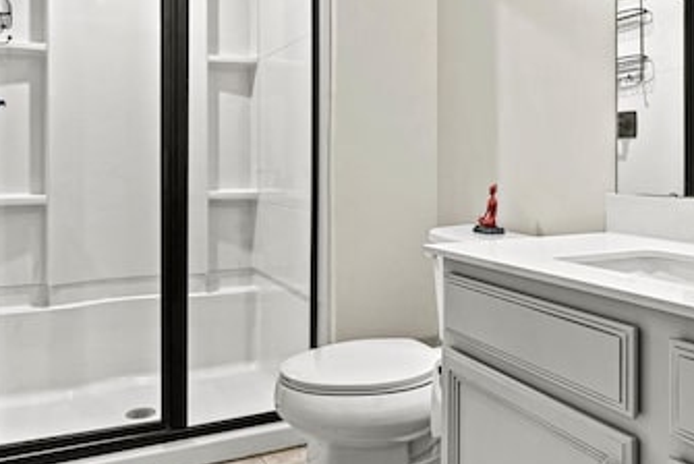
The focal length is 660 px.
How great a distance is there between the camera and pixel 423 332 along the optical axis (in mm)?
2552

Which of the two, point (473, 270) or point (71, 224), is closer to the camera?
point (473, 270)

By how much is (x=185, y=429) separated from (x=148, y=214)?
763 millimetres

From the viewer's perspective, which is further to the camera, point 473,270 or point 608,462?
point 473,270

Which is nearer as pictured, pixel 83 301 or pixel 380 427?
pixel 380 427

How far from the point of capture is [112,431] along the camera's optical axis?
223 cm

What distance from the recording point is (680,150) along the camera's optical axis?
1.63 m

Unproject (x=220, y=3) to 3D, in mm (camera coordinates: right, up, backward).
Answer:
(-499, 909, -2547)

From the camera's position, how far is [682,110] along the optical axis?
1.61 metres

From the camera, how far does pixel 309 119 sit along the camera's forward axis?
2.44m

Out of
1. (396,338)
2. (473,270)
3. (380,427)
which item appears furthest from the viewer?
(396,338)

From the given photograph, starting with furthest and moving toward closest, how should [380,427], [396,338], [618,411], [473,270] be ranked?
[396,338] → [380,427] → [473,270] → [618,411]

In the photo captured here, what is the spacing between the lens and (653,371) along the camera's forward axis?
994mm

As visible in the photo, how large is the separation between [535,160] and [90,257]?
1.68m

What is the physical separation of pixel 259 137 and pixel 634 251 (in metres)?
1.63

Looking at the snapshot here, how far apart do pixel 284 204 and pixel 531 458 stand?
159 cm

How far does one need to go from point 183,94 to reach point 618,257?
4.92 ft

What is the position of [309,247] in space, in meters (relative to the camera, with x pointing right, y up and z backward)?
(-0.14, -0.05, -2.49)

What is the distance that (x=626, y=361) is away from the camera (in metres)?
1.02

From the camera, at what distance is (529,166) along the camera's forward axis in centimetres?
207

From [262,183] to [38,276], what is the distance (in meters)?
0.89

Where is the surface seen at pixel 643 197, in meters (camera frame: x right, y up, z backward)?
(0.78, 0.09, -1.72)

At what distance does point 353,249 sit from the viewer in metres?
2.41
